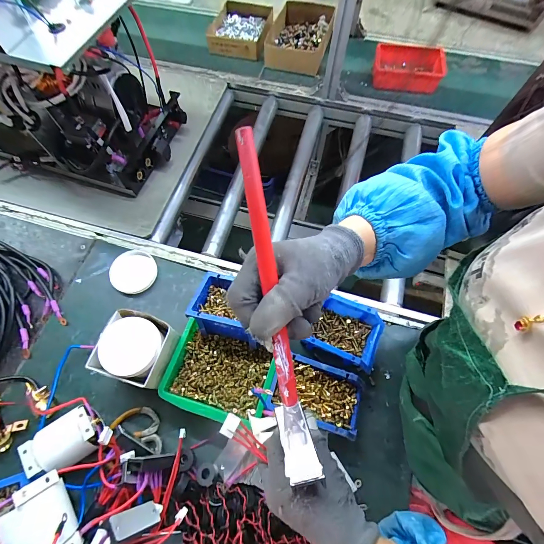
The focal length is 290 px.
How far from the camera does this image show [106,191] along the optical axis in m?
0.734

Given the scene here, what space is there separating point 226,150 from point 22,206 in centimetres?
101.3

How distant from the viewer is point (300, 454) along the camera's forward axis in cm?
24.6

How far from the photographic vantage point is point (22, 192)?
0.730 m

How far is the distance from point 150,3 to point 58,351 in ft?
3.662

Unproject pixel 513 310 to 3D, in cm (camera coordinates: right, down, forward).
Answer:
(18.0, 2.9, 22.0)

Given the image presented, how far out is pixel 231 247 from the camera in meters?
1.373

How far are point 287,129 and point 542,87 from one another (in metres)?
0.982

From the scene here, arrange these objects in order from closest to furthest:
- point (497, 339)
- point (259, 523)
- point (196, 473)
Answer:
point (497, 339) < point (259, 523) < point (196, 473)

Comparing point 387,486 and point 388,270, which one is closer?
point 388,270

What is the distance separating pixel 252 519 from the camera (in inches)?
16.89

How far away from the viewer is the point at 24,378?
0.526 meters

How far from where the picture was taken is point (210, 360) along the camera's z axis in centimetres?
52.2

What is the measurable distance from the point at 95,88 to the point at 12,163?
30.8 centimetres

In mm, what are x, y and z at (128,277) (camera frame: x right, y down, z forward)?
(-311, 14, 607)

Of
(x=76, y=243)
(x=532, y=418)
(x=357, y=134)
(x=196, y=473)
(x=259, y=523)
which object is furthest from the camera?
(x=357, y=134)

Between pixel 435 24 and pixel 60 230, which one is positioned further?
pixel 435 24

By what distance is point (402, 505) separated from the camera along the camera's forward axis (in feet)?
1.532

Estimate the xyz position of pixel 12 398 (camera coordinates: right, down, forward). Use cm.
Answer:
(-49.7, 24.3, 51.9)

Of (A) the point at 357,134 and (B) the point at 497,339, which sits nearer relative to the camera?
(B) the point at 497,339

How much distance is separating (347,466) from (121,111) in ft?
2.794

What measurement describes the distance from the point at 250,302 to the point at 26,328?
603 mm

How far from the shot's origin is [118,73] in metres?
0.658
